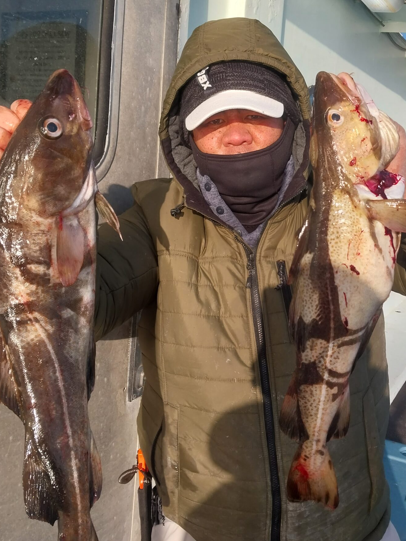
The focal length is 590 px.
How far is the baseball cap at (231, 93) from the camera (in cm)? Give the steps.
Opposite edges: (180, 108), (297, 102)
Physical span ≈ 19.9 cm
Apparent span = √((297 − 180)² + (108 − 102)²) = 117 px
Distance from the camera = focal length × physical span / apparent span = 590 × 19.9 / 117 = 100.4 cm
